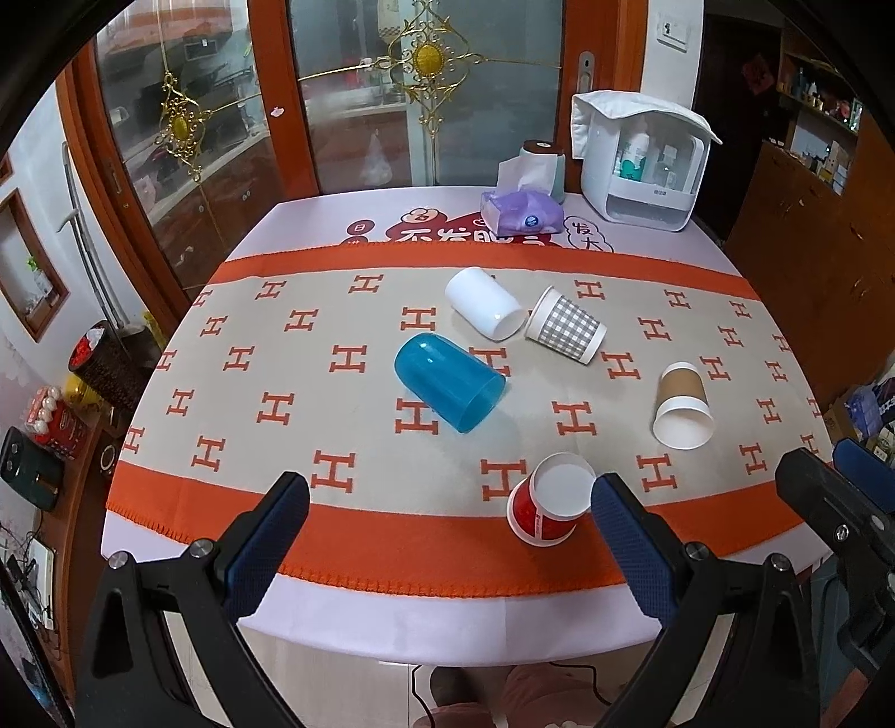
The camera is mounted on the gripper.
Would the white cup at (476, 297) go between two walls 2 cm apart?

no

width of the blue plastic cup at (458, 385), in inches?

approximately 2.5 in

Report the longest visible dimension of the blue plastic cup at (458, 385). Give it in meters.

approximately 0.111 m

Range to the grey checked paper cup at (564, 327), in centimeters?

approximately 36.4 cm

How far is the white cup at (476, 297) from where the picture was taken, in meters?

approximately 0.398 m

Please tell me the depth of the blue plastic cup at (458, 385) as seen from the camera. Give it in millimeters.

approximately 315 mm

